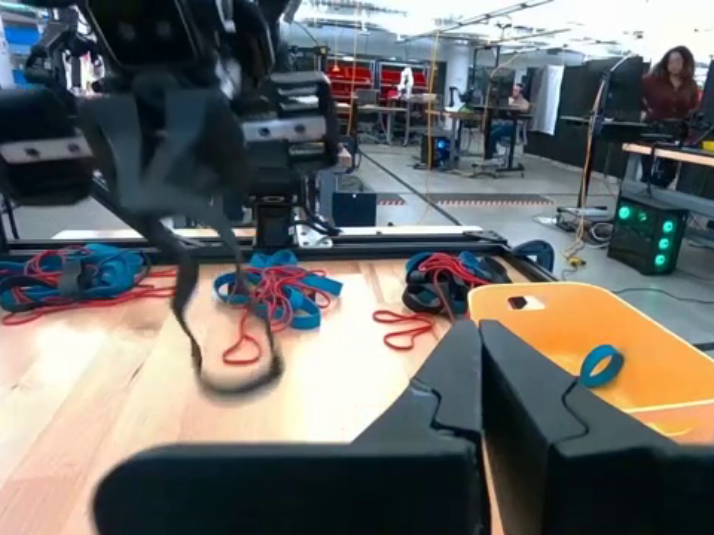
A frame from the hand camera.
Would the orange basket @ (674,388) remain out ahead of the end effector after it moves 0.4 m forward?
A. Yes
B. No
B
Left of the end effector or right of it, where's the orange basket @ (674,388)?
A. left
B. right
B
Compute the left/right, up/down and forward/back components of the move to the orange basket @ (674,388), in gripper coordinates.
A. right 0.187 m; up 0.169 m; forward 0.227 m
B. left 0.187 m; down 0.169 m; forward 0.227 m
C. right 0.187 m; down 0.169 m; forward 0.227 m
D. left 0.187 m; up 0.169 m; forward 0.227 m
C
